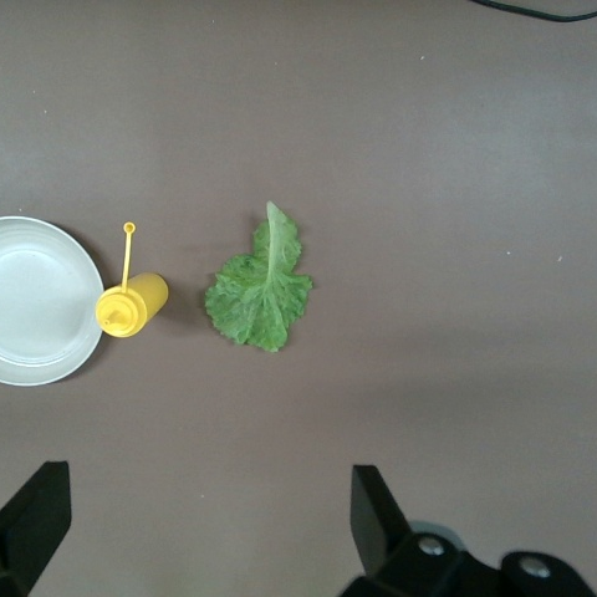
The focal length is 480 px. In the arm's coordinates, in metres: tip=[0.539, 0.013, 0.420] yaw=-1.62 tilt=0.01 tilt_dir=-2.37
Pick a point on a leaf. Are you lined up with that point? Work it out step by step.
Leaf: at (256, 299)
Spot straight below the gripper: (231, 308)
Error right in the image ≈ 0.030 m
Error up in the image ≈ 0.012 m
Image right, in the arm's axes = (cos(yaw), sin(yaw)) = (cos(-1.62), sin(-1.62)) = (-0.049, -0.999)
Image up, in the arm's axes = (-sin(yaw), cos(yaw)) = (0.999, -0.049)
Move = error right · image right + error up · image up = 0.030 · (-0.049, -0.999) + 0.012 · (0.999, -0.049) = (0.011, -0.031) m
Target = tip + move = (0.539, 0.013) + (0.011, -0.031) = (0.550, -0.018) m
Length of the move = √(0.011² + (-0.031)²) = 0.033 m
Lined up (within 0.02 m)? 0.033 ≥ 0.02, so no
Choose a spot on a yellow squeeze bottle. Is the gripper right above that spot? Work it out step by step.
Yellow squeeze bottle: at (126, 305)
Spot straight below the gripper: (231, 308)
Error right in the image ≈ -0.090 m
Error up in the image ≈ 0.024 m
Image right, in the arm's axes = (cos(yaw), sin(yaw)) = (cos(-1.62), sin(-1.62)) = (-0.049, -0.999)
Image up, in the arm's axes = (-sin(yaw), cos(yaw)) = (0.999, -0.049)
Move = error right · image right + error up · image up = -0.090 · (-0.049, -0.999) + 0.024 · (0.999, -0.049) = (0.028, 0.089) m
Target = tip + move = (0.539, 0.013) + (0.028, 0.089) = (0.567, 0.102) m
Length of the move = √(0.028² + 0.089²) = 0.093 m
Lined up (within 0.02 m)? 0.093 ≥ 0.02, so no
